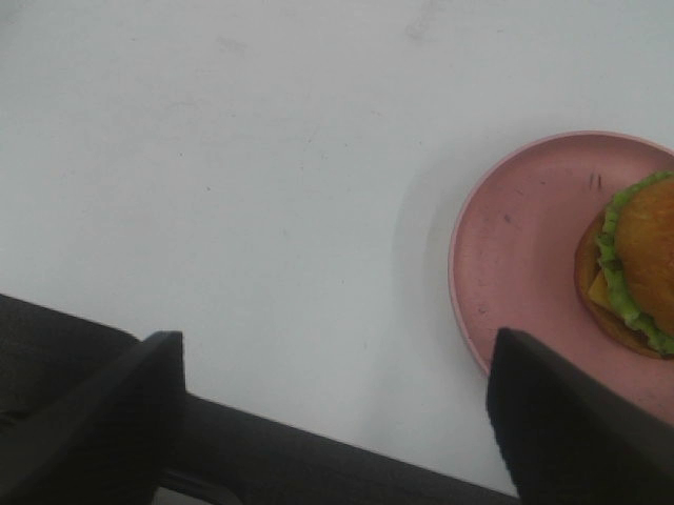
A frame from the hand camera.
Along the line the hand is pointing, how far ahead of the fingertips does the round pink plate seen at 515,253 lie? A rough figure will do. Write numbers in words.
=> twenty-one centimetres
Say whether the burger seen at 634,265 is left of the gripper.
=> no
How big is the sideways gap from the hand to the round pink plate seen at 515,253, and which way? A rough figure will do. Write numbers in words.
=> right: twelve centimetres
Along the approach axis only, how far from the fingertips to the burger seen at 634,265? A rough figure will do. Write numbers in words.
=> fifteen centimetres
